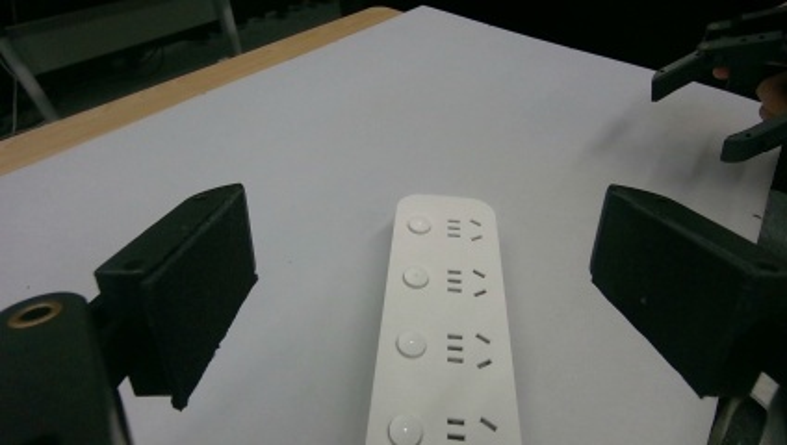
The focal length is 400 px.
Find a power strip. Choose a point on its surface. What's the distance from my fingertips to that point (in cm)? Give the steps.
Where the fingertips would meet: at (429, 229), depth ≈ 11.2 cm
Power strip: at (437, 314), depth ≈ 21.7 cm
Forward = object depth - fingertip depth = 21.7 - 11.2 = 10.5 cm
Right of the fingertips ≈ 1.4 cm
Down from the fingertips ≈ 4.7 cm
Straight-line distance = √(forward² + right² + down²) = √(10.5² + 1.4² + 4.7²) = 11.6 cm
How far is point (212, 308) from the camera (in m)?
0.079
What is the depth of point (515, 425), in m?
0.178
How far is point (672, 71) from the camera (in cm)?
31.4
